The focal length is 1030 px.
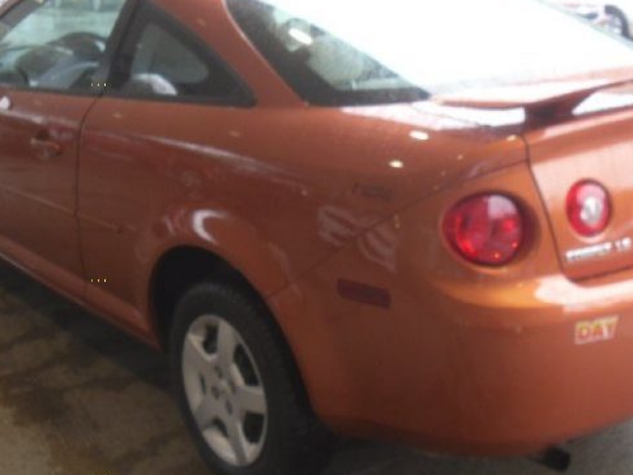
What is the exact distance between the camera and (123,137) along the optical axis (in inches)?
124

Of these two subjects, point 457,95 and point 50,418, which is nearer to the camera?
point 457,95

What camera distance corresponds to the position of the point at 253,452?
2854 millimetres

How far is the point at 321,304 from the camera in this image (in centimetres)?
250

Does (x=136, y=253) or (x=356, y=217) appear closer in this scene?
(x=356, y=217)

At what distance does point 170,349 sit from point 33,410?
71 cm

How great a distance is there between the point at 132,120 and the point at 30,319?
154cm

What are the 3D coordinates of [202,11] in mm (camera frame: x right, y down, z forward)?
(-335, -668, 3026)

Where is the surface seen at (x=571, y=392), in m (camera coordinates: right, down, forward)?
(0.57, 0.35, 2.29)

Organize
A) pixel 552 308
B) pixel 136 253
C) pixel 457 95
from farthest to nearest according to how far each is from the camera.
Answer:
pixel 136 253 > pixel 457 95 > pixel 552 308

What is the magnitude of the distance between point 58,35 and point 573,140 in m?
2.26

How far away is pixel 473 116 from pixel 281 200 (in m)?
0.52

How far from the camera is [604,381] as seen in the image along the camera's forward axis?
7.65 ft

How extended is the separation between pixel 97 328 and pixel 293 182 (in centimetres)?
196

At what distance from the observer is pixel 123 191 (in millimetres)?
3157

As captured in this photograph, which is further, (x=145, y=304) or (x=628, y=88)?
(x=145, y=304)

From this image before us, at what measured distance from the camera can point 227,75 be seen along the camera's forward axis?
114 inches

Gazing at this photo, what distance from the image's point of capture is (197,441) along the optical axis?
121 inches

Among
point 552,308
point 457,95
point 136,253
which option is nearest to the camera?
point 552,308

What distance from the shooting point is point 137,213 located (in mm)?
3102

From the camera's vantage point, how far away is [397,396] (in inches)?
95.2

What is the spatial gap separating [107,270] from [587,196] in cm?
168

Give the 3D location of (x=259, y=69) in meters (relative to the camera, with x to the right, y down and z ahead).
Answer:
(-0.16, -0.46, 2.80)
